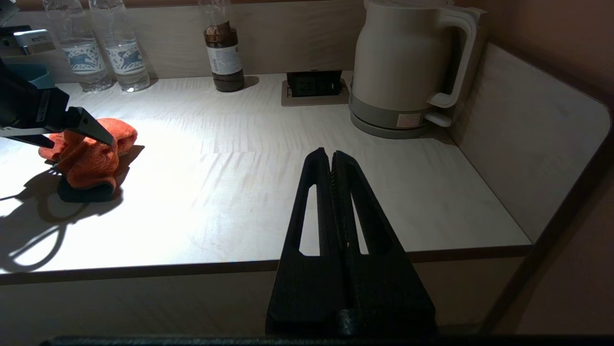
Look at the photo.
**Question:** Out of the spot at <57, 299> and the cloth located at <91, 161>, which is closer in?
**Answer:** The spot at <57, 299>.

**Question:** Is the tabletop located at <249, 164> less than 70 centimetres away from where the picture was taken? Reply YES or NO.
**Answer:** YES.

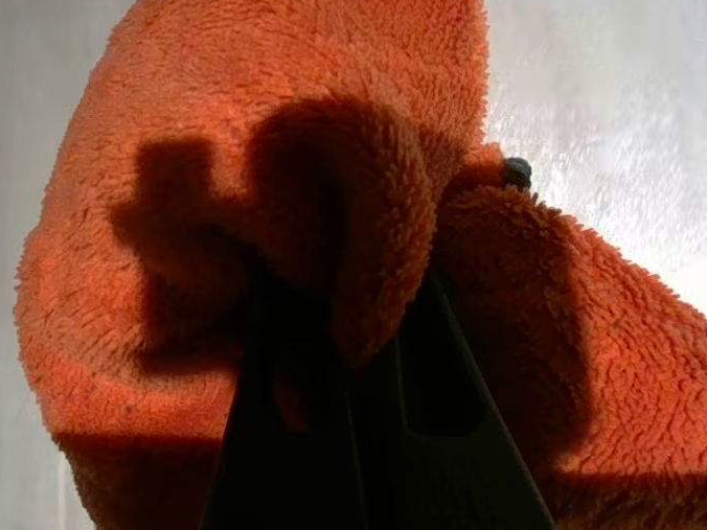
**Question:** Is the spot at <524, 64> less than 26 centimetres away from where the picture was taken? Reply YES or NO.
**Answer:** YES.

